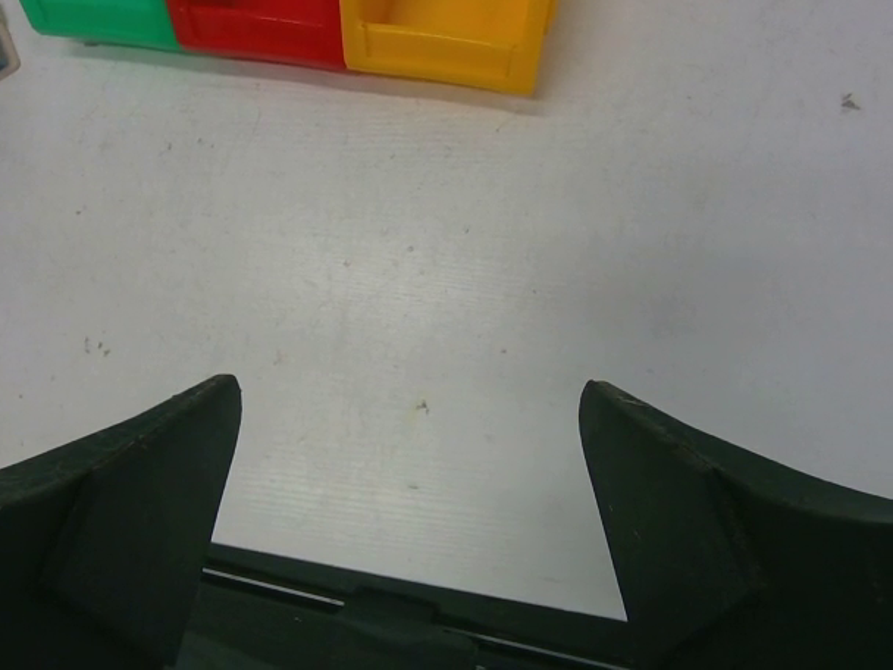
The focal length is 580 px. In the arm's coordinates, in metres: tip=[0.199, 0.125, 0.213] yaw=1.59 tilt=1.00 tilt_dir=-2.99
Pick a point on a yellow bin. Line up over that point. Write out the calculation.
Yellow bin: pixel (483, 41)
Where the gripper would land: (480, 387)
Gap right in the image ≈ 0.007 m
Gap up in the image ≈ 0.200 m
Image right, in the arm's axes = (cos(yaw), sin(yaw)) = (cos(1.59), sin(1.59)) = (-0.019, 1.000)
Image up, in the arm's axes = (-sin(yaw), cos(yaw)) = (-1.000, -0.019)
Move = gap right × image right + gap up × image up = 0.007 × (-0.019, 1.000) + 0.200 × (-1.000, -0.019) = (-0.200, 0.003) m
Goal = tip + move = (0.199, 0.125) + (-0.200, 0.003) = (-0.001, 0.128) m
Distance to move = √((-0.200)² + 0.003²) = 0.200 m
Lined up before the move (within 0.02 m)? 0.200 ≥ 0.02, so no
